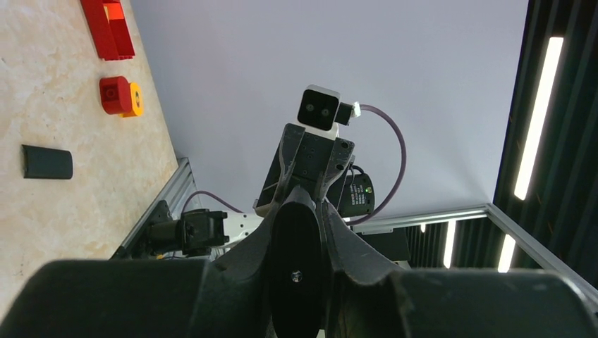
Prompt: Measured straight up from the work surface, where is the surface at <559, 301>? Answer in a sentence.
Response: Its height is 0.344 meters.

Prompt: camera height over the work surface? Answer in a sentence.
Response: The camera is at 0.316 meters.

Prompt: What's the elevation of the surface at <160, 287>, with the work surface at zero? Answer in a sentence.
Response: Its height is 0.298 meters.

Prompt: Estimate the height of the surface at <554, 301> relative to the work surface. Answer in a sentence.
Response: Its height is 0.343 meters.

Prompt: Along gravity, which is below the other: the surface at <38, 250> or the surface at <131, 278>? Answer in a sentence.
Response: The surface at <38, 250> is lower.

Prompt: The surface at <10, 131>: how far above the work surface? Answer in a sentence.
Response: Its height is 0.000 meters.

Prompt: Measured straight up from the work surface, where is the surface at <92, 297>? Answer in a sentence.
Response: Its height is 0.291 meters.

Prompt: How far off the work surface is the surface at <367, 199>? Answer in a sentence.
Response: Its height is 0.398 meters.

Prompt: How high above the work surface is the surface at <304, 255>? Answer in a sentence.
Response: It's 0.315 meters up.

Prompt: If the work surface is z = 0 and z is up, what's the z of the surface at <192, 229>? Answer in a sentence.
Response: Its height is 0.109 meters.

